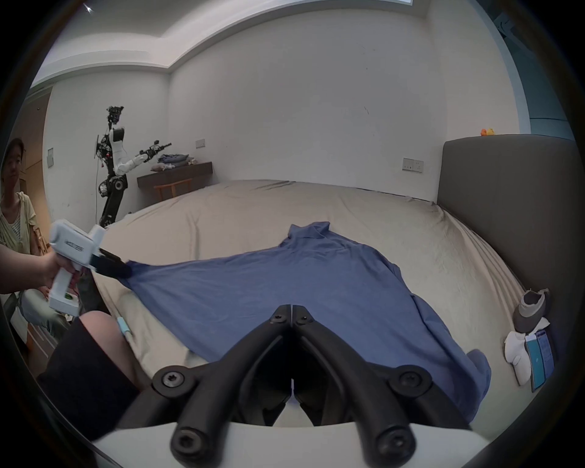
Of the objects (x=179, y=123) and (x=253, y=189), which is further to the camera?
(x=179, y=123)

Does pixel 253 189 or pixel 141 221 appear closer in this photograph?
pixel 141 221

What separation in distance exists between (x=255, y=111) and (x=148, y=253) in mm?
1489

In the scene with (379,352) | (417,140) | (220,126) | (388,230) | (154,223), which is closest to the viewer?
(379,352)

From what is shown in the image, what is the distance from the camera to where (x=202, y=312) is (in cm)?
26.0

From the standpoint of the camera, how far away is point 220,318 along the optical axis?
0.252 meters

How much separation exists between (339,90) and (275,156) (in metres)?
0.799

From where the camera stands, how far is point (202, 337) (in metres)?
0.213

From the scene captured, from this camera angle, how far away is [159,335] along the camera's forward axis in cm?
19.9

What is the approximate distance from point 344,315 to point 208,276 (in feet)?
0.960

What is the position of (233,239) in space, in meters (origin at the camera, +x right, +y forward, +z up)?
(-0.181, 0.516, -0.017)

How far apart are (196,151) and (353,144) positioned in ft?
5.809

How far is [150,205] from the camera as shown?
1840mm

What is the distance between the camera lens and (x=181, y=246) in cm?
47.8

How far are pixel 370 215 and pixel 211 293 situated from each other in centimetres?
67.9

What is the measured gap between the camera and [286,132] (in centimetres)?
131.6

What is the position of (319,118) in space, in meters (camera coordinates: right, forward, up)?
(0.215, 1.171, 0.924)

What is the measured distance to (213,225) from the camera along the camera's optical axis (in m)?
0.622

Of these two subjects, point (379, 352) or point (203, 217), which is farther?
point (203, 217)

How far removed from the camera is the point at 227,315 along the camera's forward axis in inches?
10.23

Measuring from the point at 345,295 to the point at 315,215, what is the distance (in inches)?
17.38

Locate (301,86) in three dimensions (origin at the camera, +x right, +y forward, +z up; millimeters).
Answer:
(72, 1089, 1220)

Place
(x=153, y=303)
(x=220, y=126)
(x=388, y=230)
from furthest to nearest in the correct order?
(x=220, y=126)
(x=388, y=230)
(x=153, y=303)
